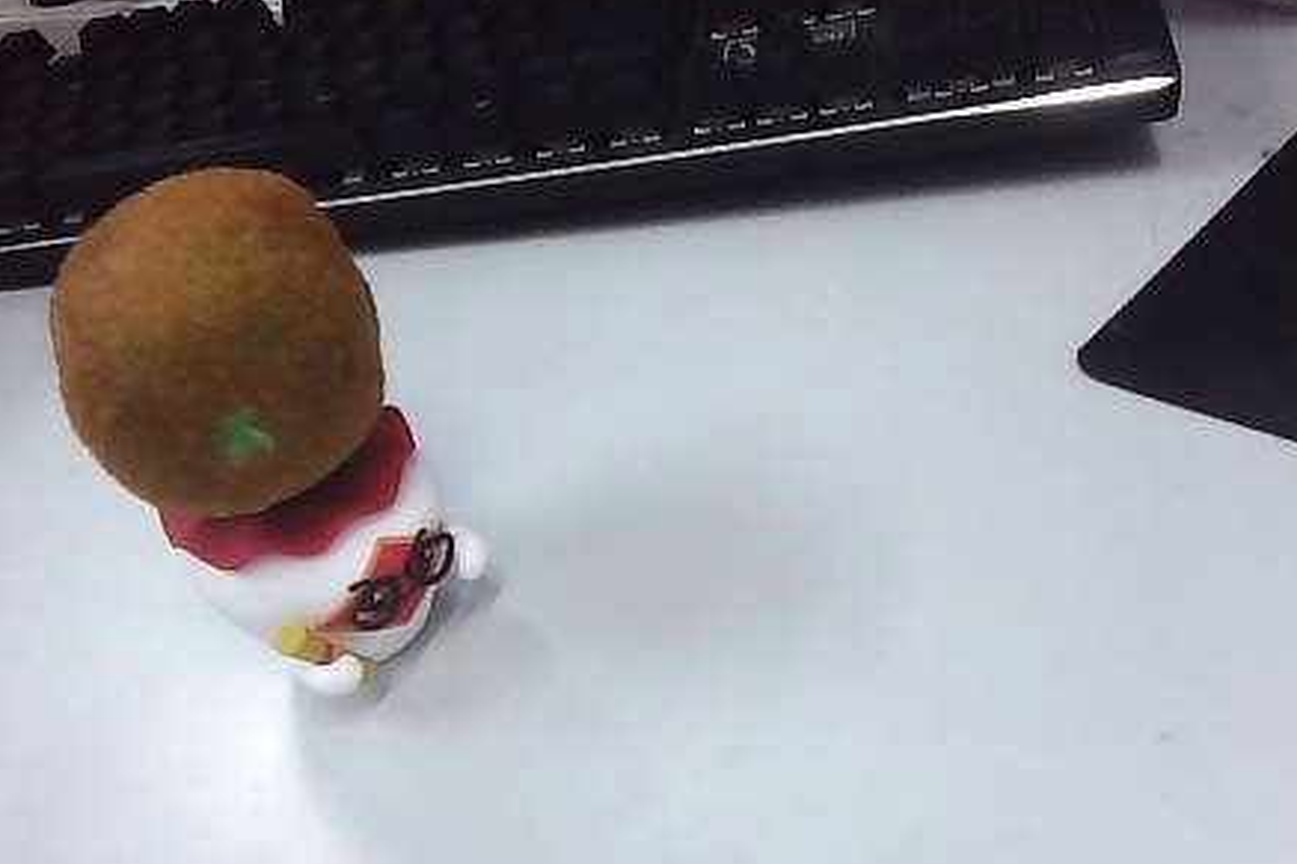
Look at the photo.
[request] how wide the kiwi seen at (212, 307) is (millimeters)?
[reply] 55 mm.
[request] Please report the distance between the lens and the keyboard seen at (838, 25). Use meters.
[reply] 0.414 m.
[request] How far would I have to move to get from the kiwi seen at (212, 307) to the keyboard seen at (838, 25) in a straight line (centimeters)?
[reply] 25.0 cm.
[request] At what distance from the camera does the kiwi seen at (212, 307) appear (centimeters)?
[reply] 22.4 cm.
